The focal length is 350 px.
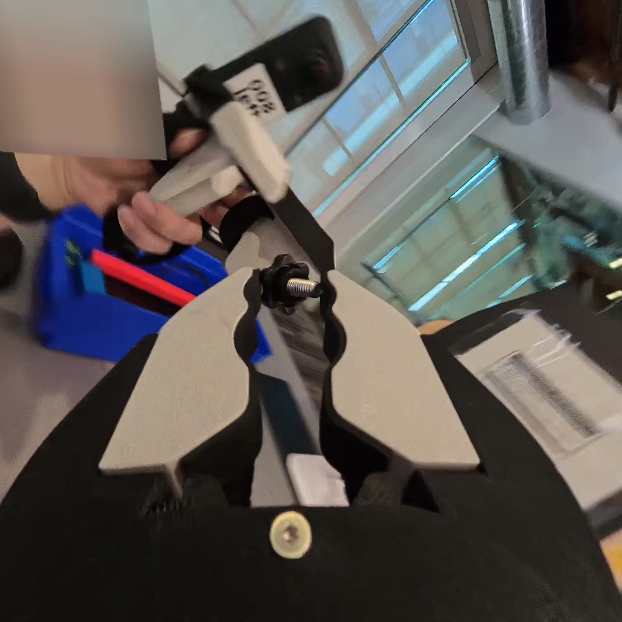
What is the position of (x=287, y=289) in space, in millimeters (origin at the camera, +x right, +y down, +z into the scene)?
(-9, -8, 127)

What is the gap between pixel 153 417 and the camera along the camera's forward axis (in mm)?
72

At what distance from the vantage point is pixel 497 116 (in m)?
3.20

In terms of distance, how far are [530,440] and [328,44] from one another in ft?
0.79

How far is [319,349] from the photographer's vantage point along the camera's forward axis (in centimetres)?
335.2

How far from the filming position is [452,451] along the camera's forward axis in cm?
6.8

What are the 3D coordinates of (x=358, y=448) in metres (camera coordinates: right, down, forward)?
(0.009, 0.027, 0.071)

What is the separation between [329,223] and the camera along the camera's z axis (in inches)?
148.56

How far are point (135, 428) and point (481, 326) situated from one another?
550mm

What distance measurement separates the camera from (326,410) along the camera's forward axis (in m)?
0.07

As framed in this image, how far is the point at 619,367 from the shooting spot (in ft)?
1.54

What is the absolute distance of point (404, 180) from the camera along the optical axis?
3408mm

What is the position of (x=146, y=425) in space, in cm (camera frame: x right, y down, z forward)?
(-3.3, 2.3, 7.0)

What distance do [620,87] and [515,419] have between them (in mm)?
3961

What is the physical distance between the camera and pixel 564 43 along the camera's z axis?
2.96 metres

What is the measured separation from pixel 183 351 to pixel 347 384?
4.2 cm

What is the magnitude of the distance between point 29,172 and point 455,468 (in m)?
0.29
